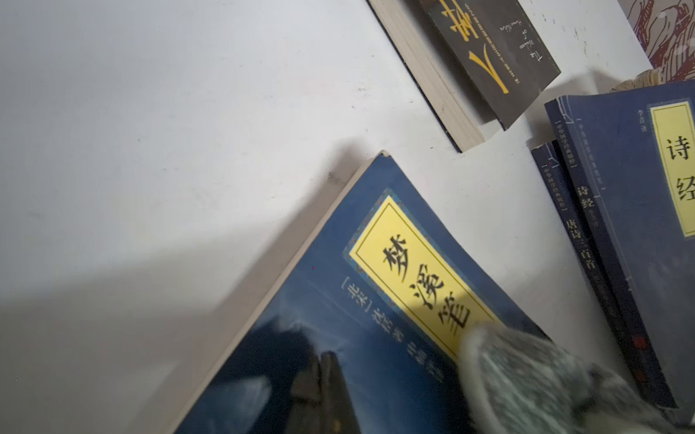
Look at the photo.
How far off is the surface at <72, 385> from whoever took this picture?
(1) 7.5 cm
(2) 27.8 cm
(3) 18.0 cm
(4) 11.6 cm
1
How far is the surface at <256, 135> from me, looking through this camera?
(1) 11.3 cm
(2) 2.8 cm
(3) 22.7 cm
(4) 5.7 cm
1
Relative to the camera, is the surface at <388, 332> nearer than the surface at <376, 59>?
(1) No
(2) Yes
2
